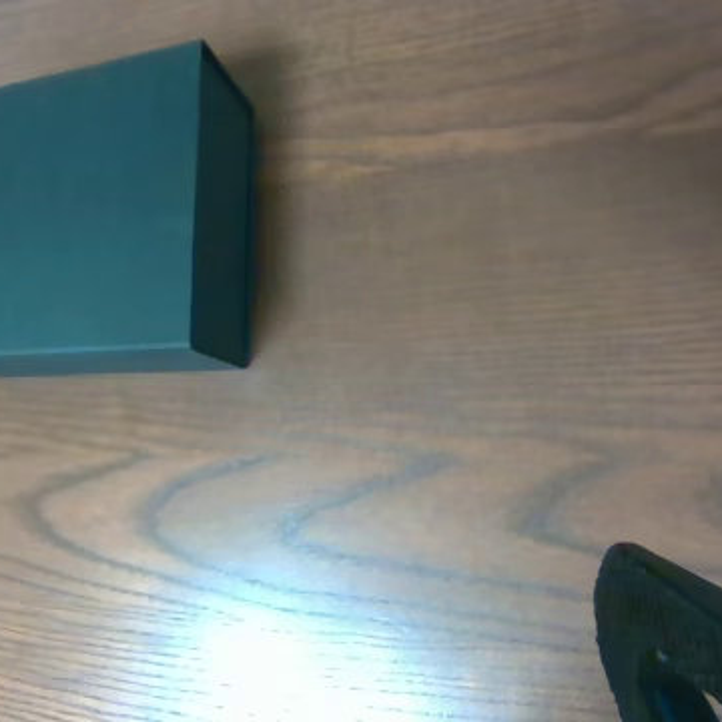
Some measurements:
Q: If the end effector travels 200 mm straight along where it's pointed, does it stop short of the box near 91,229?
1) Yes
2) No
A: 1
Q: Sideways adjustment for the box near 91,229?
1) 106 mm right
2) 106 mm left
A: 2
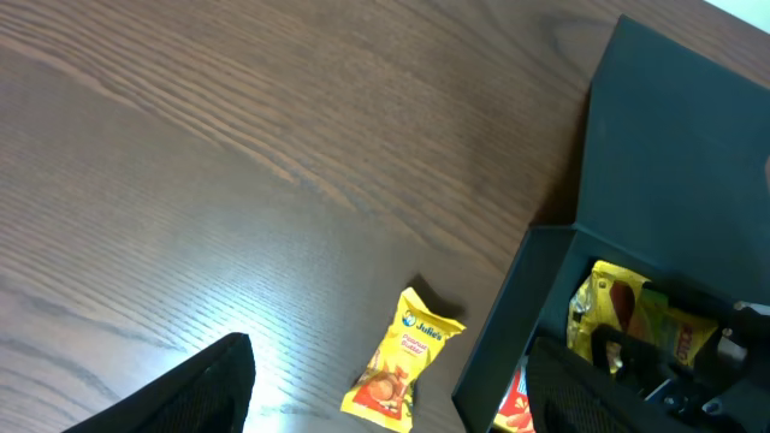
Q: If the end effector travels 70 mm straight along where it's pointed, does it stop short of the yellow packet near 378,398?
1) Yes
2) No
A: 1
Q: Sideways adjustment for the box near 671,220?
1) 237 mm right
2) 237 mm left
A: 1
